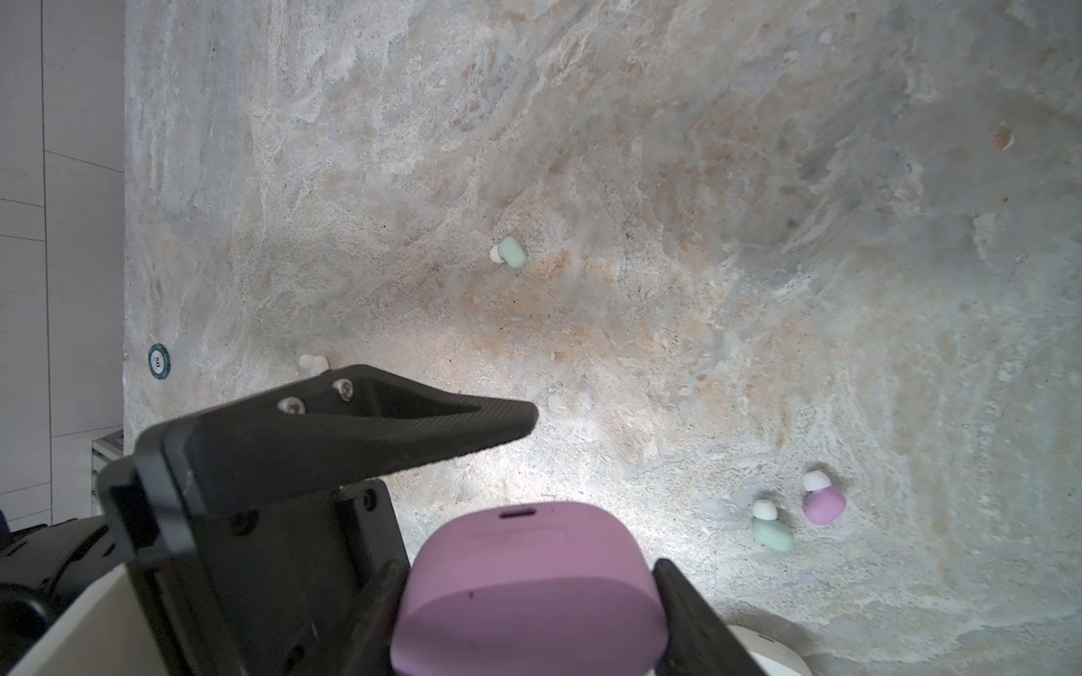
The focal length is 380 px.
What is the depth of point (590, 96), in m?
0.25
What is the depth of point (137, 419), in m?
0.49
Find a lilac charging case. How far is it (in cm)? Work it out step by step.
Location: (531, 590)
Endpoints: (404, 589), (656, 589)
Size in pixels = 656 − 404 = 252 px
Actual size ≈ 5.2 cm
Distance = focal length × actual size ÷ size in pixels = 380 × 5.2 ÷ 252 = 7.8 cm
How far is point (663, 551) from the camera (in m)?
0.26
